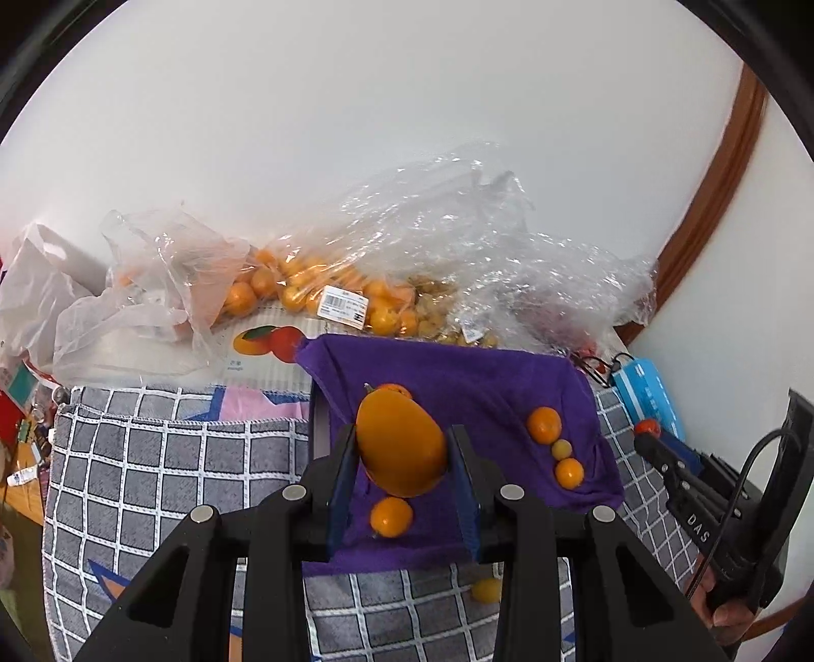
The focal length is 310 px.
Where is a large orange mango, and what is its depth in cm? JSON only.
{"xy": [401, 447], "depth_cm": 10.5}
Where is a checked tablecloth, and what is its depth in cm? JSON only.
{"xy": [153, 459], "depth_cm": 20.1}
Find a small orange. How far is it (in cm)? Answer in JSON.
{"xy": [486, 589], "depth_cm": 19.7}
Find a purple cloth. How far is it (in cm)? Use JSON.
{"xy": [473, 377], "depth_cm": 35.2}
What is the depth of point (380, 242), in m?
0.33
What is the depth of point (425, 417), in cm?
11.3
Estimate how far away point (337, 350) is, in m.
0.30
